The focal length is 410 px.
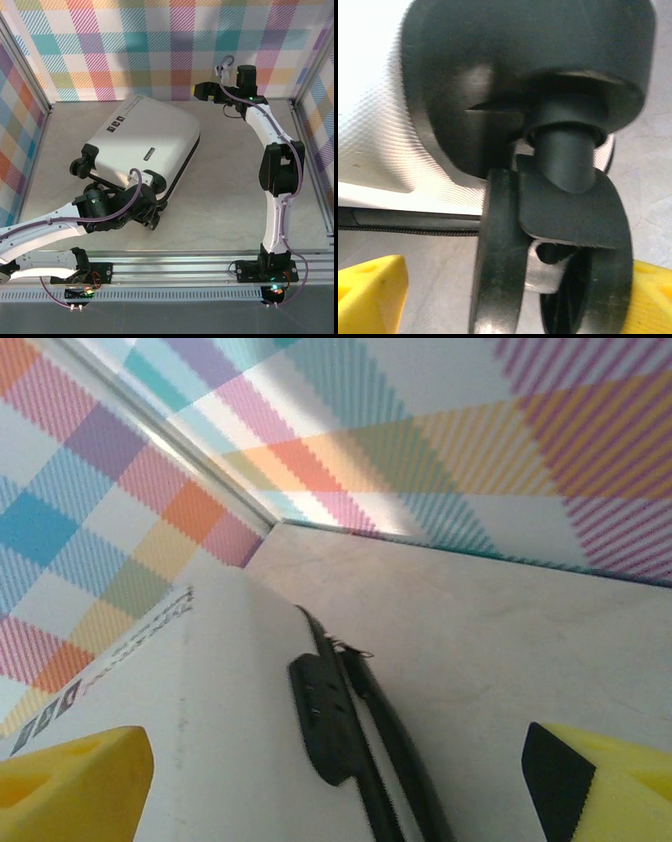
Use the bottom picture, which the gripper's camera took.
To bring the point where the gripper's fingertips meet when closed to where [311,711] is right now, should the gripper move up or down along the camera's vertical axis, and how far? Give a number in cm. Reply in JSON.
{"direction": "down", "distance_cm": 2.9}

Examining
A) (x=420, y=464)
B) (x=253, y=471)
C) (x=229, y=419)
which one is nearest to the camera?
(x=420, y=464)

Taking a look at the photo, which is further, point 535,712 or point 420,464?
point 420,464

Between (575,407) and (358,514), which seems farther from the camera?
(358,514)

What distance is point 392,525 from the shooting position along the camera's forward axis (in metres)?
0.510

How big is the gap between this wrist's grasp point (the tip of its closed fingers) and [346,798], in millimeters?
125

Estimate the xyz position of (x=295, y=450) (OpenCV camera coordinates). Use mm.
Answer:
(-42, -168, 490)

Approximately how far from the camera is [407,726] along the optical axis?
1.197ft

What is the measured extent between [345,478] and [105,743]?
1.416ft

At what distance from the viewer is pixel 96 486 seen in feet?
2.187

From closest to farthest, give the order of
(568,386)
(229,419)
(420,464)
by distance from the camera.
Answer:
(568,386), (420,464), (229,419)

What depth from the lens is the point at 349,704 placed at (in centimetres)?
25.0

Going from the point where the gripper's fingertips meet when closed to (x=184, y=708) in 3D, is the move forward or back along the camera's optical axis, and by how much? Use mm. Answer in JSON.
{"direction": "forward", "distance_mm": 104}

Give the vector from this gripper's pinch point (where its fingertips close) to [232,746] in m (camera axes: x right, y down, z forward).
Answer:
(-0.044, 0.033, 0.086)

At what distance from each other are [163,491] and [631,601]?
2.275 feet

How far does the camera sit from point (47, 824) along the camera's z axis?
0.205 feet

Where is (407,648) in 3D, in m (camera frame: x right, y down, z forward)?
(0.076, 0.057, 0.413)

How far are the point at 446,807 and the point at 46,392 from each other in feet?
2.450

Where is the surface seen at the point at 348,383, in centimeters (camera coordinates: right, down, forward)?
(1.4, -16.7, 33.0)

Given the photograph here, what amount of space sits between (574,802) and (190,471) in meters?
0.775

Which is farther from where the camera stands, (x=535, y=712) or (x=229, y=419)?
(x=229, y=419)

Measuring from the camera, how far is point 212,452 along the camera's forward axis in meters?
0.691

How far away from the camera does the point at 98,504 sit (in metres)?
0.673

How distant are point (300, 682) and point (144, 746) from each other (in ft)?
0.474

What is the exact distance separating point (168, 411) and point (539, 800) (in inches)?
28.18

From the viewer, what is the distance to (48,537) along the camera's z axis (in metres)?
0.644

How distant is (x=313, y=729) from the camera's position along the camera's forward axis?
209 millimetres
